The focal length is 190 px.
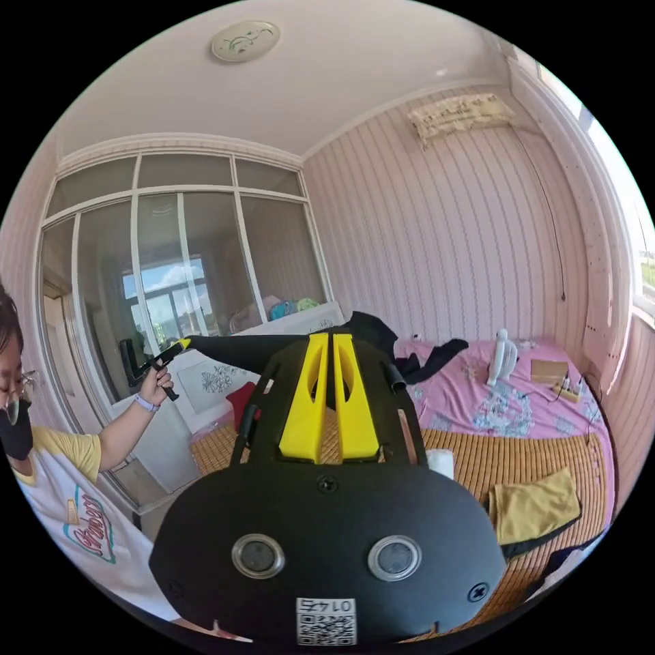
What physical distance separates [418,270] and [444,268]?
8.50 inches

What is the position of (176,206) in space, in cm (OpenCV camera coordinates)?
(-110.4, -92.4, 93.2)

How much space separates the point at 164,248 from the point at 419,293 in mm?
1980

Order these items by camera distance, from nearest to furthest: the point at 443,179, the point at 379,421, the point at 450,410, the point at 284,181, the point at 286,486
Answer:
1. the point at 286,486
2. the point at 379,421
3. the point at 450,410
4. the point at 443,179
5. the point at 284,181

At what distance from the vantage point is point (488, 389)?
28.41 inches

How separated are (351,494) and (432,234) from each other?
161.7 cm

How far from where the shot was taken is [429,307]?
1.474m

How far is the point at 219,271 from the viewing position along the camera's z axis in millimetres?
1250

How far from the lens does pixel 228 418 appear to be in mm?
1093

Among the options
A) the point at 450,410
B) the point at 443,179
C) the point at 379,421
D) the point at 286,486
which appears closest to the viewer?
the point at 286,486

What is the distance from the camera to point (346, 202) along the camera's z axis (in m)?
1.525

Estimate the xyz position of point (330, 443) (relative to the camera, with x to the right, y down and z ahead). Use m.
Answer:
(0.009, 0.453, 0.716)

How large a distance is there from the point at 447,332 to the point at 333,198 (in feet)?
5.293

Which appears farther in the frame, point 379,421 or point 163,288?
point 163,288

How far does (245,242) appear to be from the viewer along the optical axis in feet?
4.406

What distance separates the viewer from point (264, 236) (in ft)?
4.883

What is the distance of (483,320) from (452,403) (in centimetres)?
89.8

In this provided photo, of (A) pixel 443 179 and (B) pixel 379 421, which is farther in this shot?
(A) pixel 443 179

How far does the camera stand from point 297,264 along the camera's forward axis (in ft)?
5.835

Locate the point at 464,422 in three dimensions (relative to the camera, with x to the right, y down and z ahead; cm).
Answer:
(56.3, 36.4, 61.8)

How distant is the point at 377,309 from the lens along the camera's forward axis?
1809 millimetres

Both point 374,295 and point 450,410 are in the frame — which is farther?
point 374,295

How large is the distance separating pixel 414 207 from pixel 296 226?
1.114 metres
